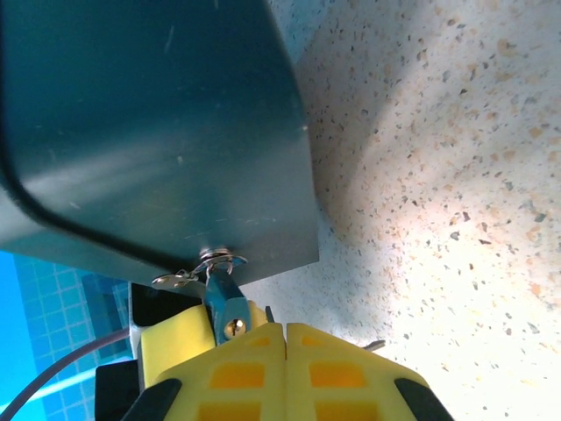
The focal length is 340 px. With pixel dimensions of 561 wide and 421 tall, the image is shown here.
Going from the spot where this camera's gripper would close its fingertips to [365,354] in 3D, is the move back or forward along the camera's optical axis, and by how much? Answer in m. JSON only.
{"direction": "back", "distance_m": 0.021}

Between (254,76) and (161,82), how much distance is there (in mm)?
17

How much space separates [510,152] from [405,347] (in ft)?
0.380

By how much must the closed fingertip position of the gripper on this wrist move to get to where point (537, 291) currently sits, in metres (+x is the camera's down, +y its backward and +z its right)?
(-0.012, -0.006, 0.073)

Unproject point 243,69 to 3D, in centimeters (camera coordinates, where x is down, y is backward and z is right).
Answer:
(-2.7, -6.4, -0.7)

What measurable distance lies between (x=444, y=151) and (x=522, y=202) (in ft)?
0.098

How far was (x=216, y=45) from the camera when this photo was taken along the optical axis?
65mm

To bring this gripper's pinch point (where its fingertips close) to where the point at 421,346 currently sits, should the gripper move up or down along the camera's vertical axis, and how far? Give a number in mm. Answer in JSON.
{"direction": "down", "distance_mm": 27}

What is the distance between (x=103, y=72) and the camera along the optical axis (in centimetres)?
6.4

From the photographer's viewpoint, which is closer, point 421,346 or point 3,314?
point 421,346

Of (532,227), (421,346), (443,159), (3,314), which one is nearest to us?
(532,227)

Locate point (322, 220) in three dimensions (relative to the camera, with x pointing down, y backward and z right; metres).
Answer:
(0.004, -0.226, 0.026)

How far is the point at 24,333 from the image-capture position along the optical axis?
0.663 m

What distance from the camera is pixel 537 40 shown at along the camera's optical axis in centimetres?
8.2

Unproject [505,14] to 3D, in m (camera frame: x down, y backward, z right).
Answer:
(-0.051, -0.087, 0.057)

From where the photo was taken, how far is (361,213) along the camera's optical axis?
0.177 metres

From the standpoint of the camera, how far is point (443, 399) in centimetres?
15.6

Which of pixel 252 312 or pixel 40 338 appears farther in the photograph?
pixel 40 338

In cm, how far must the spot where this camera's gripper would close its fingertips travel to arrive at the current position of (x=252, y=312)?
4.7

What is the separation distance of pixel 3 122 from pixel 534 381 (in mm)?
157

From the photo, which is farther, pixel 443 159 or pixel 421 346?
pixel 421 346

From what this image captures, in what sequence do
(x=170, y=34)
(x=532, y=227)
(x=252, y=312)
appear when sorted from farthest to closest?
(x=252, y=312)
(x=532, y=227)
(x=170, y=34)

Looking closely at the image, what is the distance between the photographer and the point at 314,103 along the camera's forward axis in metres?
0.192

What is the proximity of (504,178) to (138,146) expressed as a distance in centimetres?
9.8

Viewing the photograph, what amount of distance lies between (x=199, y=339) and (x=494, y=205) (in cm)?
10.6

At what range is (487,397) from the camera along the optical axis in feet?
0.424

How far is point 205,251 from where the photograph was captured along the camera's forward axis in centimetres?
12.2
